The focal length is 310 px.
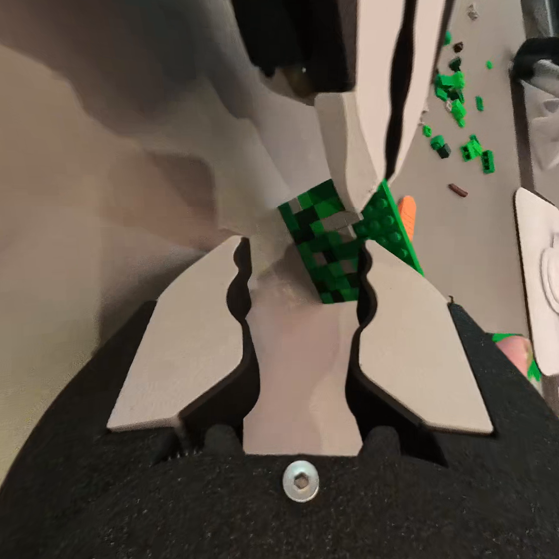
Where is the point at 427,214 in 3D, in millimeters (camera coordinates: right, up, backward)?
(128, 56, -255)

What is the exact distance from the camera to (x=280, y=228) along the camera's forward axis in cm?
17.8

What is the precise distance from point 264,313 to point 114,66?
5.23 inches

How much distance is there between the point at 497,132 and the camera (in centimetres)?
35.4

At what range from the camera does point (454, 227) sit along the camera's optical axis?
0.906ft

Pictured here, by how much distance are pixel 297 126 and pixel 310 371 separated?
0.148m

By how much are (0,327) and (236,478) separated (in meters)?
0.108

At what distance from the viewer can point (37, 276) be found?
121 millimetres

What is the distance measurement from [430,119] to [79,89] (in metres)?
0.274

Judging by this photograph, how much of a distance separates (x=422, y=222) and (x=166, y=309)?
0.226m

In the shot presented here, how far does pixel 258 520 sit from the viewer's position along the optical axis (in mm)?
47

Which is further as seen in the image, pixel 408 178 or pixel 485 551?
pixel 408 178

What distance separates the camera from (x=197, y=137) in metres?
0.158

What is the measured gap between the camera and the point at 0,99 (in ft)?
0.395

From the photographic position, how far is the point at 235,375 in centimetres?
7.2

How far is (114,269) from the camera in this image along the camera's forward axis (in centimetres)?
13.3

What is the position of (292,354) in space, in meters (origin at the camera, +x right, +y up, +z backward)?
(0.008, -0.041, -0.172)

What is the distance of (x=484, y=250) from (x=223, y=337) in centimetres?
31.6

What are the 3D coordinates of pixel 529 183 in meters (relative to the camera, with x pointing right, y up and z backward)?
(0.339, 0.129, -0.389)
